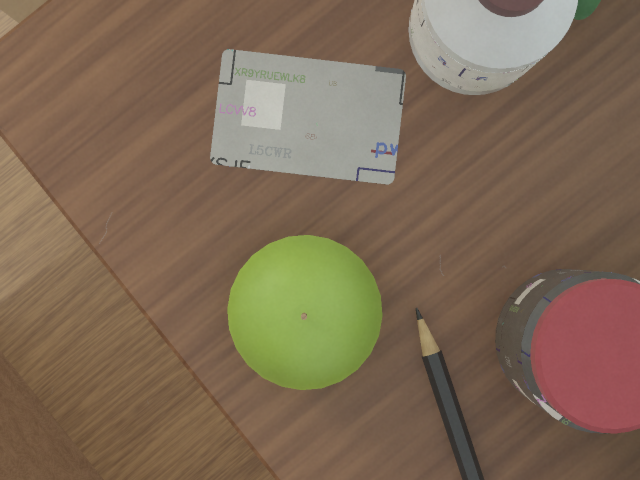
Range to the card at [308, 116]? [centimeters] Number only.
59.9

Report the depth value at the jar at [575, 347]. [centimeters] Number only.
49.7

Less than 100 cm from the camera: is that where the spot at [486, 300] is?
yep

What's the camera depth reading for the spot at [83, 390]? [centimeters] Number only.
147.0

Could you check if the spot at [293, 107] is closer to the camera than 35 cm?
nope

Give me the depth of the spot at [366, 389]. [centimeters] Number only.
59.9

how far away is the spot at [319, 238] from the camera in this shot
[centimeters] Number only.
56.1

